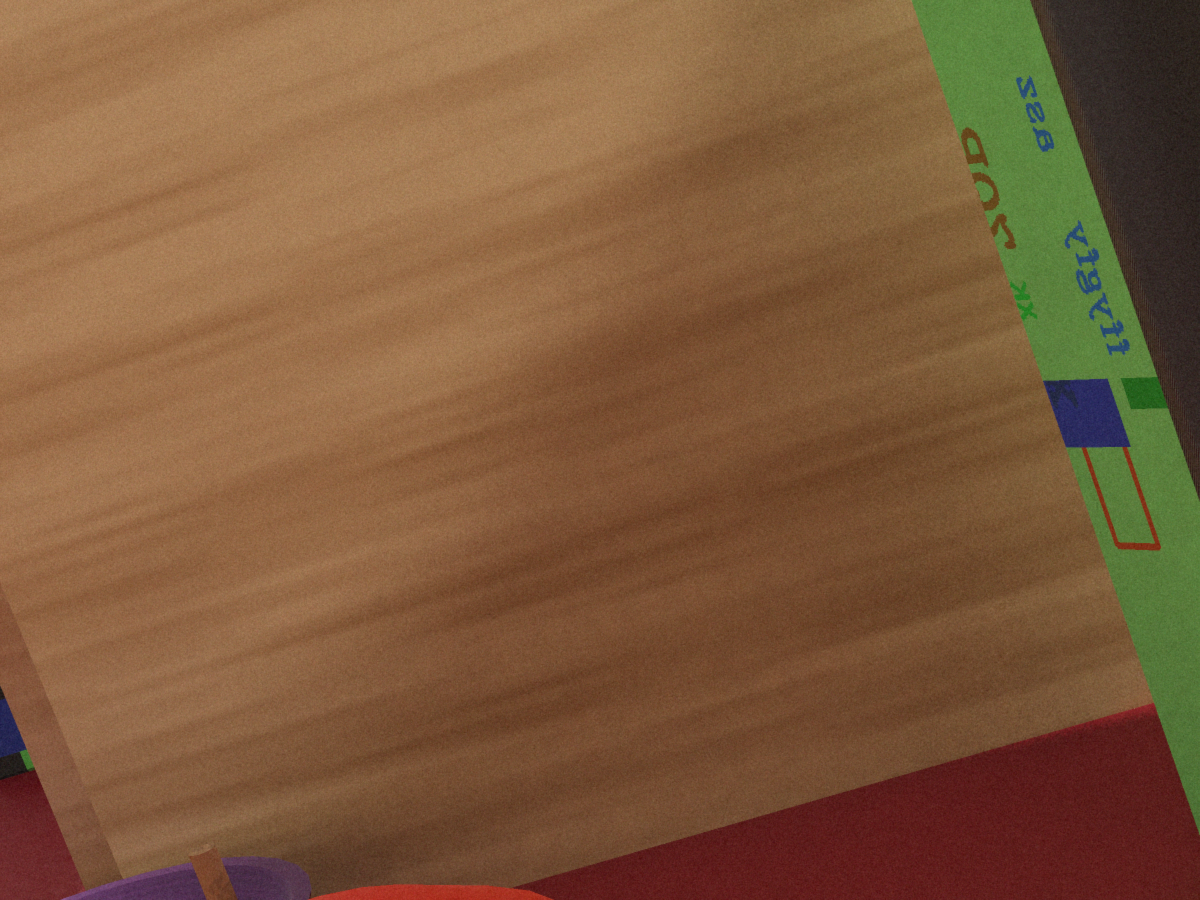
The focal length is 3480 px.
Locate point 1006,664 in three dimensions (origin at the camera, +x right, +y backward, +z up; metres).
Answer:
(0.062, -0.531, -0.033)

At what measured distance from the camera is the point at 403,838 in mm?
556

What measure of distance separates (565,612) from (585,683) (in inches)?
0.47

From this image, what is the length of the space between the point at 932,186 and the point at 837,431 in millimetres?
40

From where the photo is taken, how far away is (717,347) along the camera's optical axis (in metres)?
0.526

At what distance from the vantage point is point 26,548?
55.3 cm

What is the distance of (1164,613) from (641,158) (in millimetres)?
116

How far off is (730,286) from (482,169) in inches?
1.62

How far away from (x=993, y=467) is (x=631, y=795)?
0.078 m

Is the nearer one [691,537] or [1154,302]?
[1154,302]

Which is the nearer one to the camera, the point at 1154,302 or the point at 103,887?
the point at 1154,302

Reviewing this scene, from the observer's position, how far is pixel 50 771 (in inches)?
22.30

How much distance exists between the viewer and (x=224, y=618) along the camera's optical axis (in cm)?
55.1

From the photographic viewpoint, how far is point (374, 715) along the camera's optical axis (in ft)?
1.807

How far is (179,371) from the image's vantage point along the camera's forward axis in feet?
1.775

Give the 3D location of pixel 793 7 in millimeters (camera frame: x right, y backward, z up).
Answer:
(28, -510, 65)

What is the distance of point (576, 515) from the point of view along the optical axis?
0.536 meters

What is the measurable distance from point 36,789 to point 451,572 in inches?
8.58

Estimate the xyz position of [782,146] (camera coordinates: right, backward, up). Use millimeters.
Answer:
(27, -516, 45)

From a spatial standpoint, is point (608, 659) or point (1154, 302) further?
point (608, 659)

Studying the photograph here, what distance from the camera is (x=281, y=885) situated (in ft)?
1.746
